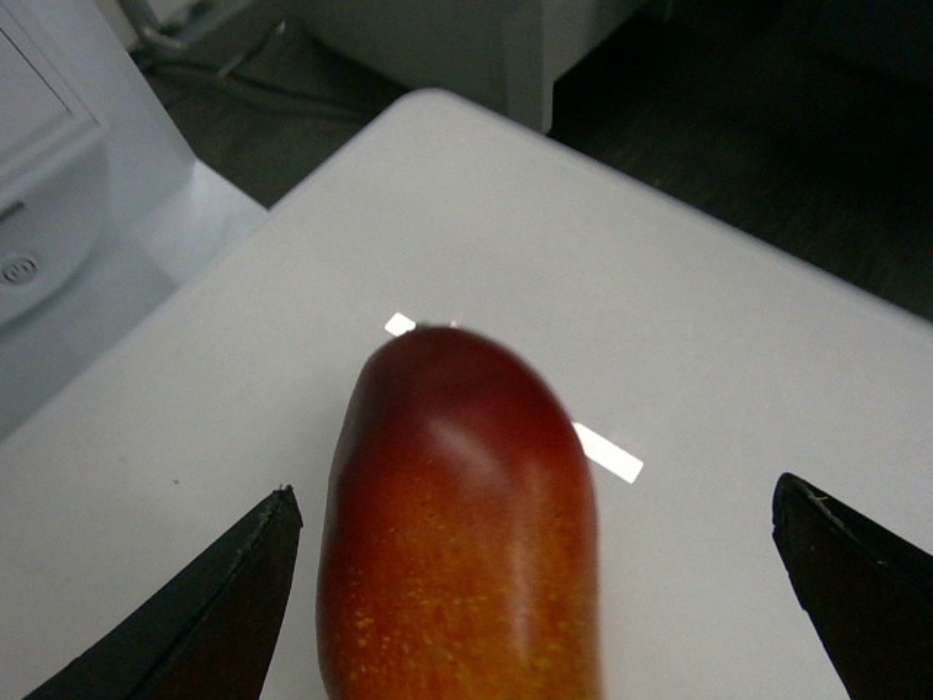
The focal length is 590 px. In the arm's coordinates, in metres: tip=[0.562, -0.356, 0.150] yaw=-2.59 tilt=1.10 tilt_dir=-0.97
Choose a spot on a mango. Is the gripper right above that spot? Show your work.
Mango: pixel (459, 527)
Going straight down, the gripper lands at: (536, 521)
Offset right in the image ≈ -0.014 m
Offset up in the image ≈ -0.002 m
Image right, in the arm's axes = (cos(yaw), sin(yaw)) = (cos(-2.59), sin(-2.59)) = (-0.852, -0.524)
Image up, in the arm's axes = (-sin(yaw), cos(yaw)) = (0.524, -0.852)
Move = offset right * image right + offset up * image up = -0.014 * (-0.852, -0.524) + (-0.002) * (0.524, -0.852) = (0.011, 0.009) m
New position = tip + move = (0.562, -0.356) + (0.011, 0.009) = (0.573, -0.347) m
Distance to move = sqrt(0.011^2 + 0.009^2) = 0.014 m
Lined up (within 0.02 m)? 0.014 < 0.02, so yes
